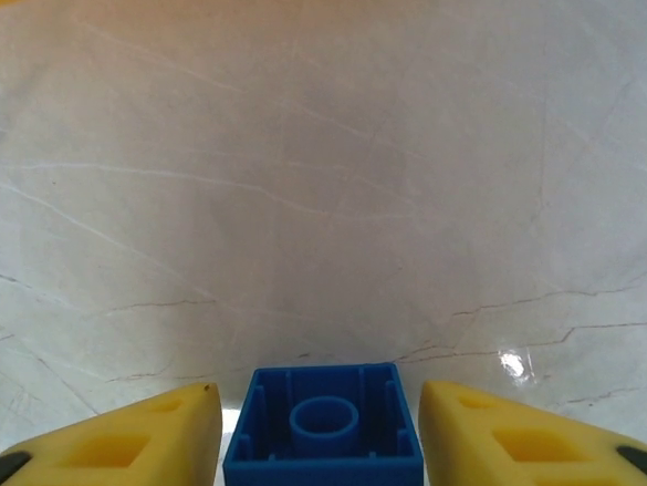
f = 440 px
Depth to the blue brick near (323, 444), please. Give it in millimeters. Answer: 76 mm
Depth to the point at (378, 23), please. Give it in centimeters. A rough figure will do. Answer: 8 cm
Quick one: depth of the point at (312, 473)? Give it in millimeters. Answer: 70 mm
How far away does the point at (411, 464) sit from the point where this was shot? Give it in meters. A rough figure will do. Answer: 0.07 m
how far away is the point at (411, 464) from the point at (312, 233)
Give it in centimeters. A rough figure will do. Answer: 5 cm
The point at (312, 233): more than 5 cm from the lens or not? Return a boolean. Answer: true
